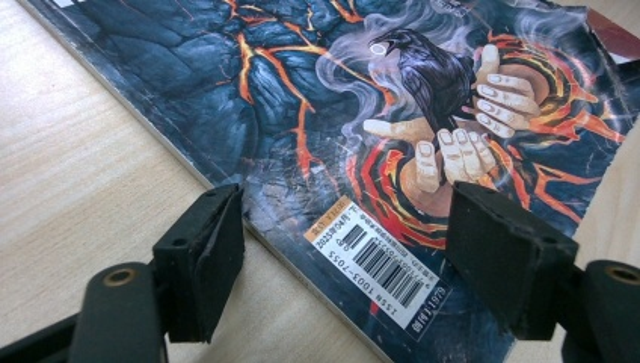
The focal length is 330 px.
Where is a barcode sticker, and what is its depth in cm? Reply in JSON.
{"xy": [399, 283], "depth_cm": 8.9}
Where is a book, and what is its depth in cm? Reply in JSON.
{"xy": [338, 103], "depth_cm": 12.0}
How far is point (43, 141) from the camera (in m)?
0.117
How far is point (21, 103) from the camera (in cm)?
12.4
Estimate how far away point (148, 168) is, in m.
0.117
